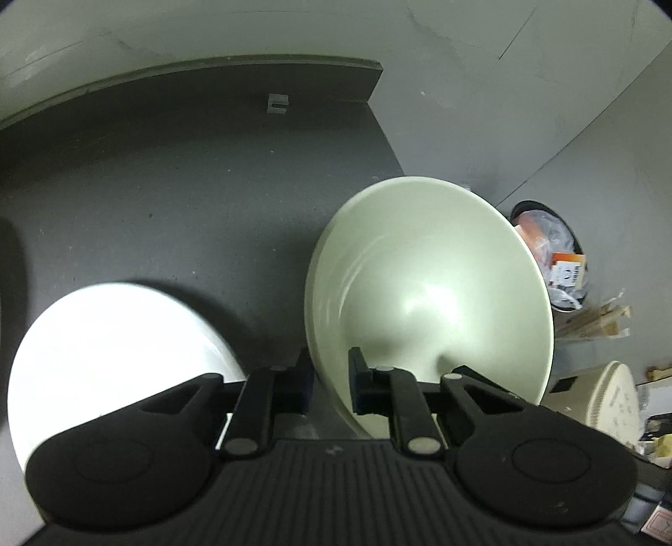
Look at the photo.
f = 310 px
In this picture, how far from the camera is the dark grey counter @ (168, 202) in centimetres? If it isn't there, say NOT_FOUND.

20.4 cm

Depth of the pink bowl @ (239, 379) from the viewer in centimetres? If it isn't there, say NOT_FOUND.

NOT_FOUND

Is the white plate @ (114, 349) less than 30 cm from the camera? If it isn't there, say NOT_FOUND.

yes

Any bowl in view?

yes

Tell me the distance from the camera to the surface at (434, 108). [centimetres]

35.5 cm

